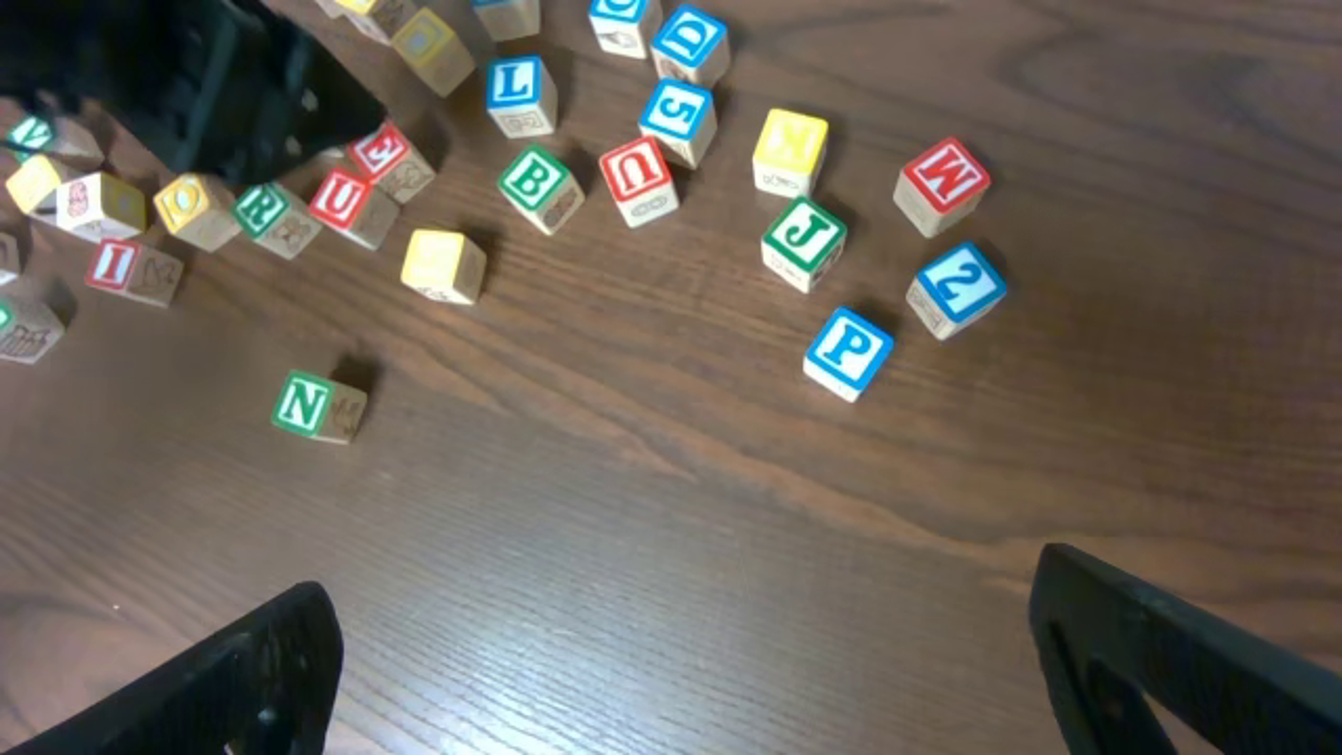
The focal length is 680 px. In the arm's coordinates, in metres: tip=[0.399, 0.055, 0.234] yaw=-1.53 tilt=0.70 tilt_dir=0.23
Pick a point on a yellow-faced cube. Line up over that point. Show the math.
Yellow-faced cube: at (445, 261)
Where the gripper would land: (744, 576)
Gap right in the picture ≈ -0.149 m
Gap up in the picture ≈ 0.155 m
Picture right, in the arm's axes = (cos(yaw), sin(yaw)) = (cos(-1.53), sin(-1.53)) = (0.041, -0.999)
Picture up, in the arm's axes = (-sin(yaw), cos(yaw)) = (0.999, 0.041)
Move = gap right × picture right + gap up × picture up = -0.149 × (0.041, -0.999) + 0.155 × (0.999, 0.041) = (0.149, 0.155) m
Goal = tip + move = (0.399, 0.055) + (0.149, 0.155) = (0.548, 0.210) m
Distance to move = √(0.149² + 0.155²) = 0.215 m
Already lined up (within 0.02 m)? 0.215 ≥ 0.02, so no
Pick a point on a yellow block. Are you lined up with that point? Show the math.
Yellow block: at (789, 149)
Where the gripper would land: (744, 576)
Gap right in the picture ≈ 0.028 m
Gap up in the picture ≈ 0.202 m
Picture right, in the arm's axes = (cos(yaw), sin(yaw)) = (cos(-1.53), sin(-1.53)) = (0.041, -0.999)
Picture up, in the arm's axes = (-sin(yaw), cos(yaw)) = (0.999, 0.041)
Move = gap right × picture right + gap up × picture up = 0.028 × (0.041, -0.999) + 0.202 × (0.999, 0.041) = (0.203, -0.020) m
Goal = tip + move = (0.399, 0.055) + (0.203, -0.020) = (0.602, 0.035) m
Distance to move = √(0.203² + (-0.020)²) = 0.204 m
Lined up (within 0.02 m)? 0.204 ≥ 0.02, so no
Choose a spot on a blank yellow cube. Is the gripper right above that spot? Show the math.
Blank yellow cube: at (193, 202)
Where the gripper would land: (744, 576)
Gap right in the picture ≈ -0.311 m
Gap up in the picture ≈ 0.203 m
Picture right, in the arm's axes = (cos(yaw), sin(yaw)) = (cos(-1.53), sin(-1.53)) = (0.041, -0.999)
Picture up, in the arm's axes = (-sin(yaw), cos(yaw)) = (0.999, 0.041)
Move = gap right × picture right + gap up × picture up = -0.311 × (0.041, -0.999) + 0.203 × (0.999, 0.041) = (0.190, 0.319) m
Goal = tip + move = (0.399, 0.055) + (0.190, 0.319) = (0.589, 0.374) m
Distance to move = √(0.190² + 0.319²) = 0.371 m
Lined up (within 0.02 m)? 0.371 ≥ 0.02, so no
